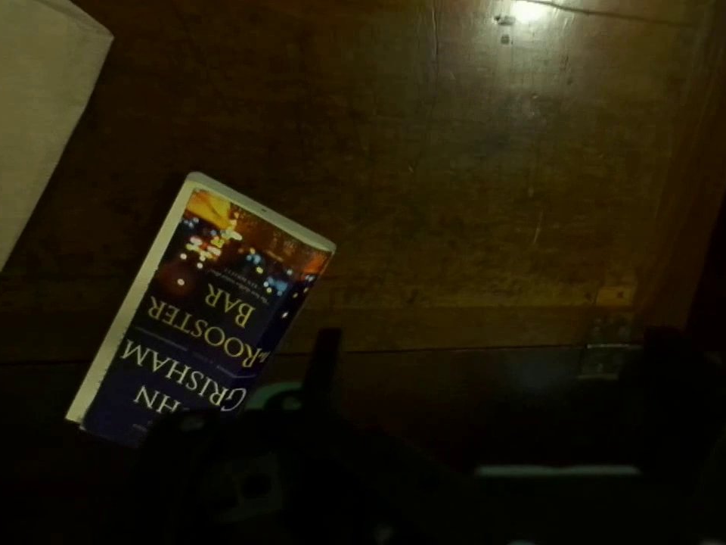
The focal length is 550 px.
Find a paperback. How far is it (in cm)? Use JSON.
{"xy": [200, 310], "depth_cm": 37.0}
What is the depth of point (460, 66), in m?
0.377
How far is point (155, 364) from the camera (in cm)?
38.0
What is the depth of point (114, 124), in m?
0.347
